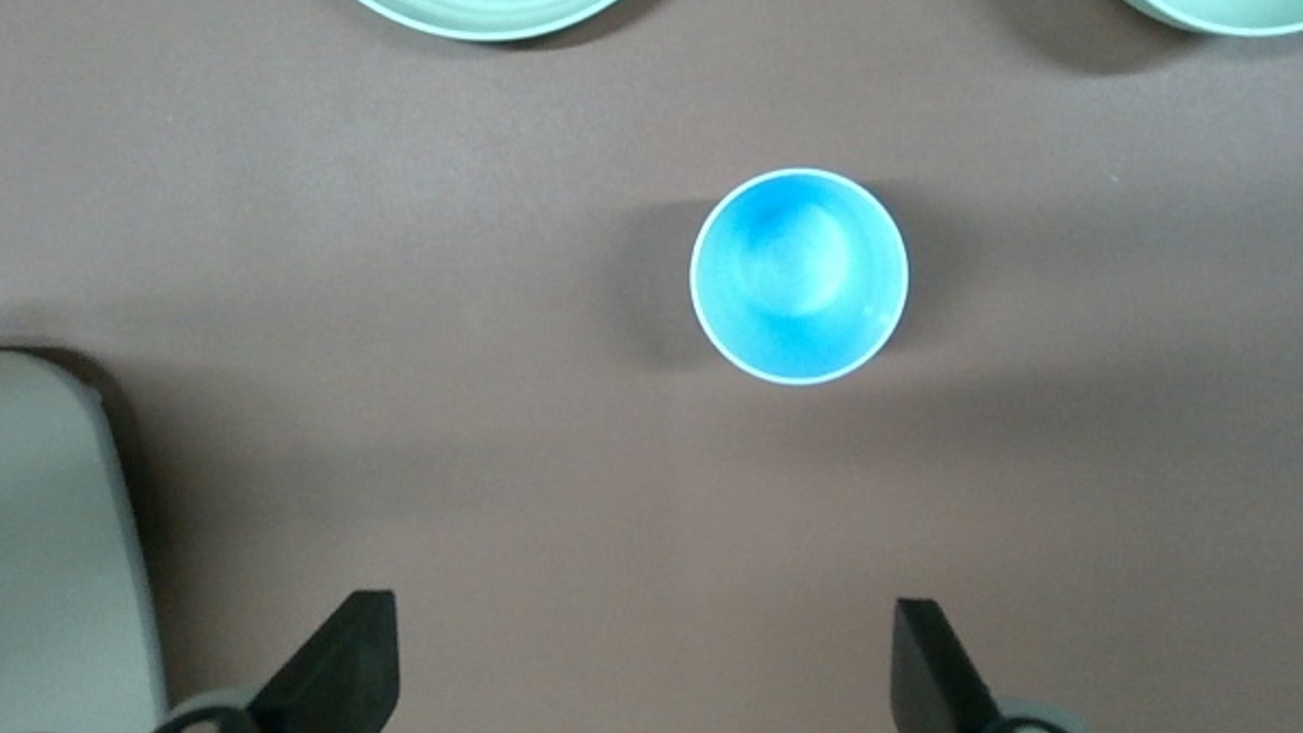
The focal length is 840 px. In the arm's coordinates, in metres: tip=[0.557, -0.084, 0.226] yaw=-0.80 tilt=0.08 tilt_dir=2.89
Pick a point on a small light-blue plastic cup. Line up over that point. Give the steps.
Small light-blue plastic cup: pixel (796, 274)
Spot straight below the gripper: (713, 394)
Gap right in the picture ≈ 0.039 m
Gap up in the picture ≈ 0.056 m
Picture right, in the arm's axes = (cos(yaw), sin(yaw)) = (cos(-0.80), sin(-0.80)) = (0.697, -0.717)
Picture up, in the arm's axes = (-sin(yaw), cos(yaw)) = (0.717, 0.697)
Move = gap right × picture right + gap up × picture up = 0.039 × (0.697, -0.717) + 0.056 × (0.717, 0.697) = (0.067, 0.011) m
New position = tip + move = (0.557, -0.084) + (0.067, 0.011) = (0.624, -0.073) m
Distance to move = √(0.067² + 0.011²) = 0.068 m
Lined up before the move (within 0.02 m)? 0.068 ≥ 0.02, so no
